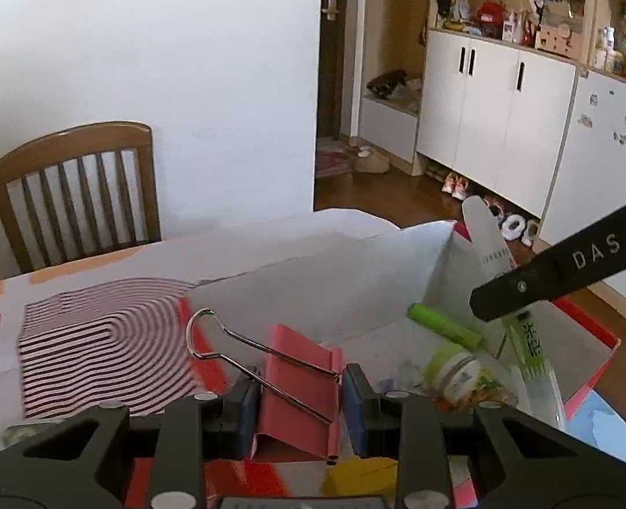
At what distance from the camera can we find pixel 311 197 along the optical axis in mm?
1460

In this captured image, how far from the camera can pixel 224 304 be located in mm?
324

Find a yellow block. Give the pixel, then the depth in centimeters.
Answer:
(360, 477), 26.2 centimeters

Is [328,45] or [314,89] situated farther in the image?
[328,45]

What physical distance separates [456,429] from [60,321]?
440 millimetres

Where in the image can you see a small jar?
[458, 376]

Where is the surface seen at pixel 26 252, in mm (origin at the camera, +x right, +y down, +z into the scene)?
(-754, -14, 958)

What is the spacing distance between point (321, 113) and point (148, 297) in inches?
111.81

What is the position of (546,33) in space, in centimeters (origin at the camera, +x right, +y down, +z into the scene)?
(117.7, -112.0, 173.7)

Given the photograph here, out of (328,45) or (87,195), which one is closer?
(87,195)

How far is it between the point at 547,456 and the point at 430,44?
8.514 ft

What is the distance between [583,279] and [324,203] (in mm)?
2275

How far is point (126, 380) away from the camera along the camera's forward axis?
353 mm

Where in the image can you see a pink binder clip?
[300, 396]

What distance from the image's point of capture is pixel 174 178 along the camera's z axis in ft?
3.86

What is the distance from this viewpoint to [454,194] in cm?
244.6

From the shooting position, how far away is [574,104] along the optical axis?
1.60 meters

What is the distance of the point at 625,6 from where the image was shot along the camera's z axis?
4.471ft

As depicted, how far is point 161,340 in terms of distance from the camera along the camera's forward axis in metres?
0.40

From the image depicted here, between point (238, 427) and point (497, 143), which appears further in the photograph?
point (497, 143)
